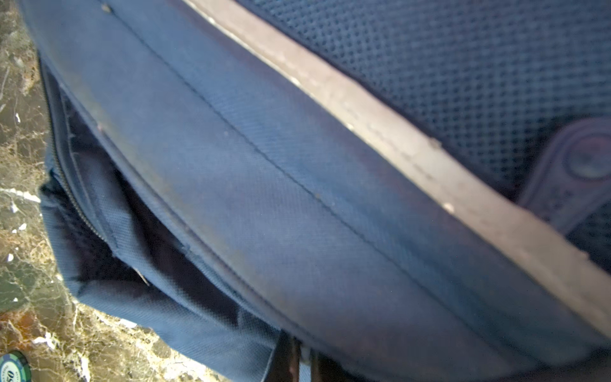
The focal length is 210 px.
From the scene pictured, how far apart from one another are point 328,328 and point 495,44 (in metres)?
0.086

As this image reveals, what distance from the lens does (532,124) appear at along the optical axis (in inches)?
2.07

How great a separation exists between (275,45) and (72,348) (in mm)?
272

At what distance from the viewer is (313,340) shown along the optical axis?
70 millimetres

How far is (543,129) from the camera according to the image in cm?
5.2

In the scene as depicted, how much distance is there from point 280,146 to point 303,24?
1.21 inches

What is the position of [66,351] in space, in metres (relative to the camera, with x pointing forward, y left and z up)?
(0.181, 0.200, -0.123)

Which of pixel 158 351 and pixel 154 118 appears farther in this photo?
pixel 158 351

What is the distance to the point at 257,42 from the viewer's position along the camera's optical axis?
0.059 m

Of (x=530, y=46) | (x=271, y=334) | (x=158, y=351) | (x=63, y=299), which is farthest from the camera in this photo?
(x=63, y=299)

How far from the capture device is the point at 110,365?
0.171 metres

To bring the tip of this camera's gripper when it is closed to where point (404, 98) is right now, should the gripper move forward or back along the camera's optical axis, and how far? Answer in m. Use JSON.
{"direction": "back", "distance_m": 0.039}

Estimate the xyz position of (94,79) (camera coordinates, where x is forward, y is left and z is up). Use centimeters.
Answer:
(7.2, 7.0, 3.7)

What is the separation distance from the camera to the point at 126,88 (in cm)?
7.0

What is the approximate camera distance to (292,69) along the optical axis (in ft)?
0.188

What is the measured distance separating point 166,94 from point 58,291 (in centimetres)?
23.1

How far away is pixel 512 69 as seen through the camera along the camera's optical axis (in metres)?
0.051

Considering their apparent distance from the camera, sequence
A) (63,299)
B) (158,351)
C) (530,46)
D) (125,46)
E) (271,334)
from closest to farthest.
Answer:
(530,46), (125,46), (271,334), (158,351), (63,299)

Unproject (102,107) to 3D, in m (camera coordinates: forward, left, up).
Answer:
(0.071, 0.067, 0.028)

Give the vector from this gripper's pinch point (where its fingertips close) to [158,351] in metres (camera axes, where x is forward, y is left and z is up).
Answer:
(0.067, 0.110, -0.059)

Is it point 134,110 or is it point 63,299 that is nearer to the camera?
point 134,110

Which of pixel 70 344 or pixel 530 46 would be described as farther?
pixel 70 344

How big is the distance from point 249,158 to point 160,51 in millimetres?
44

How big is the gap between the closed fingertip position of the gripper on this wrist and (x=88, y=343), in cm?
20.5

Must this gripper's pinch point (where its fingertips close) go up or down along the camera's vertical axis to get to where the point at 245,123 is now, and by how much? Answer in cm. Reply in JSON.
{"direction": "up", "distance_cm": 7.0}

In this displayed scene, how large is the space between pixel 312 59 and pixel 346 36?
0.034 ft

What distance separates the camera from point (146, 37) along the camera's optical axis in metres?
0.069
